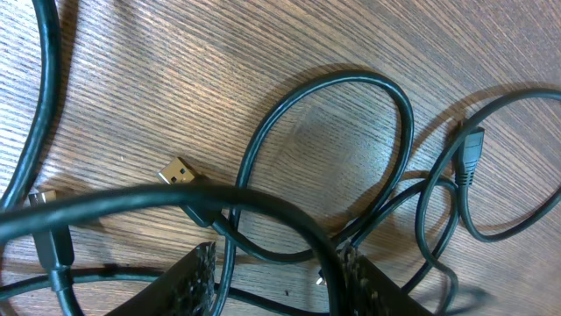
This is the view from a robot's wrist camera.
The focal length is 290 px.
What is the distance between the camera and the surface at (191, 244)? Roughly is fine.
~15 centimetres
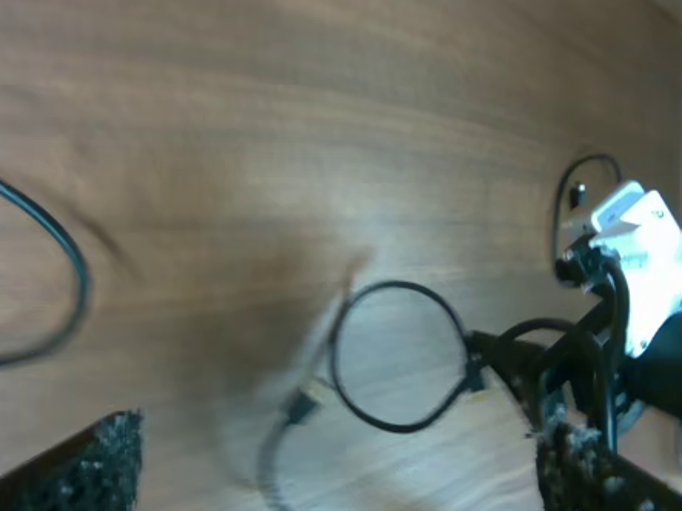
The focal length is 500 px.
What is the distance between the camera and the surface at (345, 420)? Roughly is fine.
~39 centimetres
